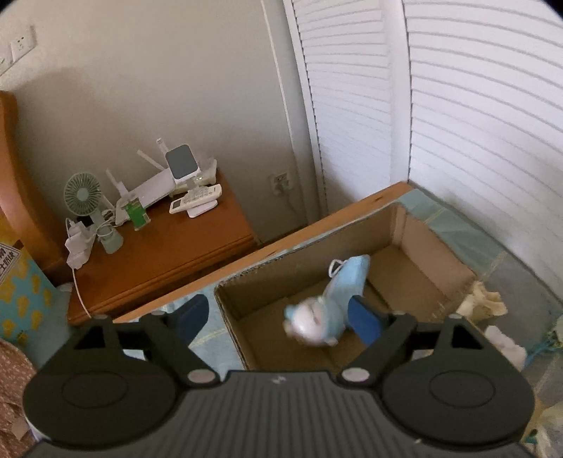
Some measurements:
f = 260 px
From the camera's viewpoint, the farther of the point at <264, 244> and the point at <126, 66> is the point at <264, 244>.
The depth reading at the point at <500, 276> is 24 cm.
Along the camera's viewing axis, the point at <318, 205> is 103 cm out.
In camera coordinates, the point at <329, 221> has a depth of 39 cm.
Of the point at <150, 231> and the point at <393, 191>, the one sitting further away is the point at <150, 231>.
